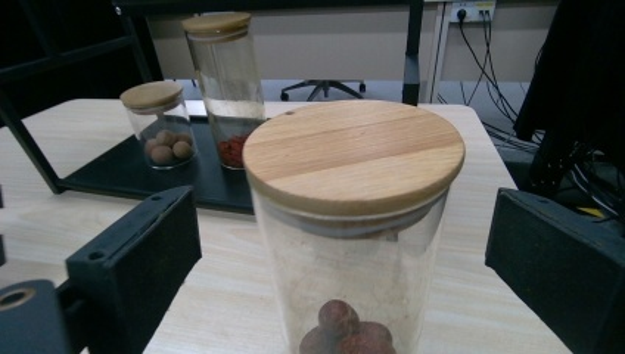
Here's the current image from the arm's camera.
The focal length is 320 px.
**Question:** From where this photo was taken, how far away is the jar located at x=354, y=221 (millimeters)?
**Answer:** 82 mm

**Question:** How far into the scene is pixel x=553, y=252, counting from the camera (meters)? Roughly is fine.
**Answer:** 0.07 m

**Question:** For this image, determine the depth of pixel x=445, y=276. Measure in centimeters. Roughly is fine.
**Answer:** 24 cm

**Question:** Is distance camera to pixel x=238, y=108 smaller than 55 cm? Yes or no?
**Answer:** yes

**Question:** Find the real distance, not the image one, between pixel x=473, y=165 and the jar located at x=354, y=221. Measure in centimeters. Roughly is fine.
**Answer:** 33 cm

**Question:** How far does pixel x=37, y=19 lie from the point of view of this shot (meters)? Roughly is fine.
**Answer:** 0.34 m

